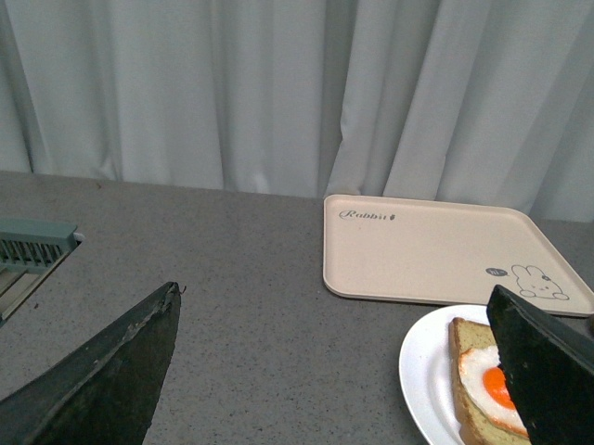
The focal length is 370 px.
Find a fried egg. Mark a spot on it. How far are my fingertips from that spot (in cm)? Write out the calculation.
Where the fingertips would meet: at (329, 306), depth ≈ 10.2 cm
Fried egg: at (481, 375), depth ≈ 36.1 cm
Forward = object depth - fingertip depth = 36.1 - 10.2 = 25.9 cm
Right of the fingertips ≈ 17.3 cm
Down from the fingertips ≈ 12.3 cm
Distance = √(forward² + right² + down²) = √(25.9² + 17.3² + 12.3²) = 33.5 cm
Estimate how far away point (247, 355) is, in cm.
40.3
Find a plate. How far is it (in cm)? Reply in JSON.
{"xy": [423, 363], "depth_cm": 38.4}
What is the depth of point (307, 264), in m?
0.540
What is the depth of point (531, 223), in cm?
66.4
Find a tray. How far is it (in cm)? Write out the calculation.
Pixel: (394, 249)
Edges: (324, 244), (567, 263)
Size in pixels = √((567 - 324)² + (263 - 244)²) = 244 px
Physical size ≈ 38.2 cm
Distance from the camera = focal length × physical size / size in pixels = 370 × 38.2 / 244 = 57.9 cm
